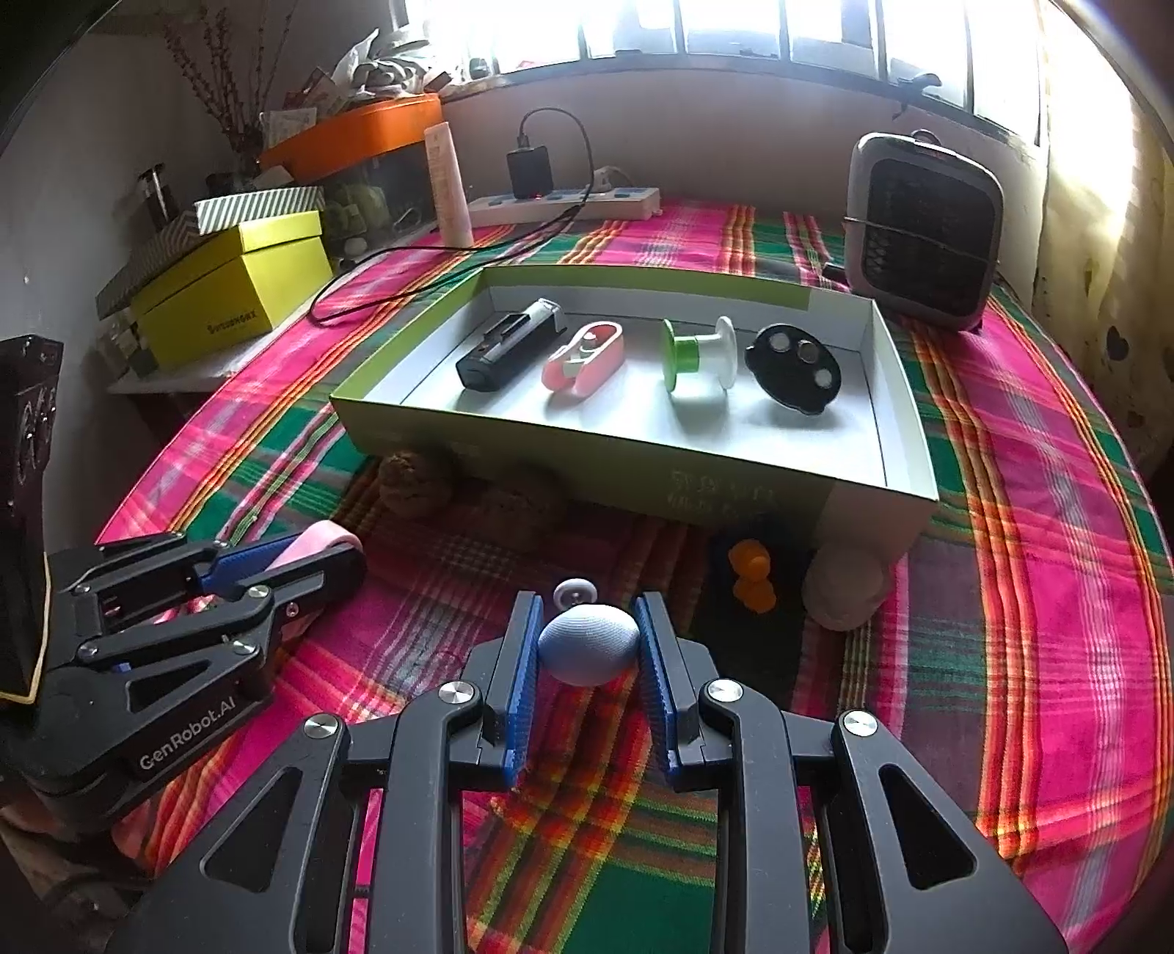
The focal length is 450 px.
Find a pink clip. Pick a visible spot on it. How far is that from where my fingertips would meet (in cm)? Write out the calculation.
Where the fingertips would meet: pixel (587, 616), depth ≈ 12.9 cm
Pink clip: pixel (584, 360), depth ≈ 20.5 cm
Forward = object depth - fingertip depth = 20.5 - 12.9 = 7.6 cm
Right of the fingertips ≈ -0.1 cm
Down from the fingertips ≈ -9.8 cm
Distance = √(forward² + right² + down²) = √(7.6² + (-0.1)² + (-9.8)²) = 12.4 cm
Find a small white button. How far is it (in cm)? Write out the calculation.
Location: (574, 591)
Edge pixels: (552, 599), (595, 587)
Apparent size = √((595 - 552)² + (599 - 587)²) = 45 px
Real size ≈ 1.2 cm
Distance from the camera = focal length × real size / apparent size = 450 × 1.2 / 45 = 12.0 cm
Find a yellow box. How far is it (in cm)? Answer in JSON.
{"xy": [235, 294], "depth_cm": 33.7}
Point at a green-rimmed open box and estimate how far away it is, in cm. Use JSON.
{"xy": [514, 276], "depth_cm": 26.0}
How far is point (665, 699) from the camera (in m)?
0.076
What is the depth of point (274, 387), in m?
0.277
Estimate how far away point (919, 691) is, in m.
0.102
